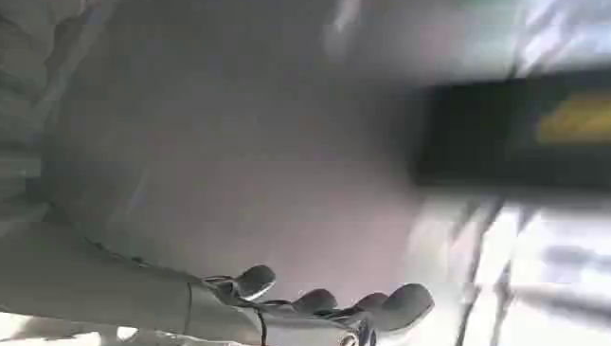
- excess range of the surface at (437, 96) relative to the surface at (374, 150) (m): 0.055
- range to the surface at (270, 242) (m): 0.241
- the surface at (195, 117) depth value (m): 0.184
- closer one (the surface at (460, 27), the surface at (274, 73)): surface at (274, 73)
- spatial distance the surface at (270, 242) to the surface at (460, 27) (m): 0.263
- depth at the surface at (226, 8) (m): 0.182
